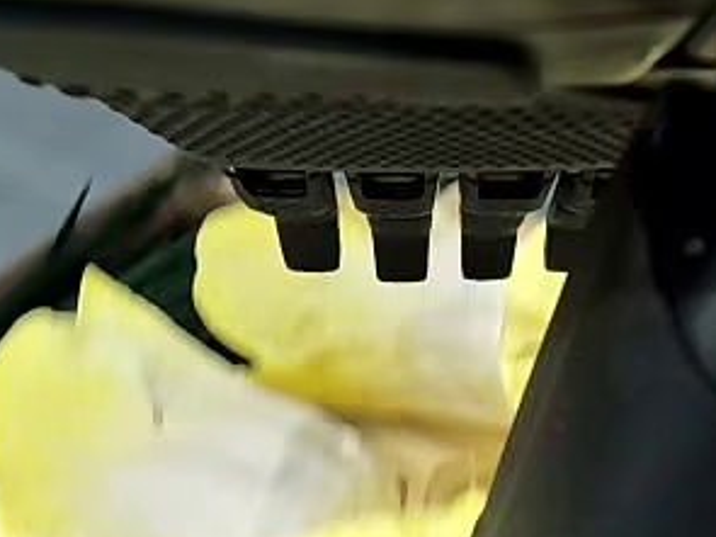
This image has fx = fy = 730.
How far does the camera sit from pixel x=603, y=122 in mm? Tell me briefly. Close to 71 millimetres.
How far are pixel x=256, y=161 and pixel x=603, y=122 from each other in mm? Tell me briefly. Roughly 42 millimetres.
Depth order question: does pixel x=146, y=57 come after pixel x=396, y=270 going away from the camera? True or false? False
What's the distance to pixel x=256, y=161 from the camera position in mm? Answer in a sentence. I'd say 93 millimetres.
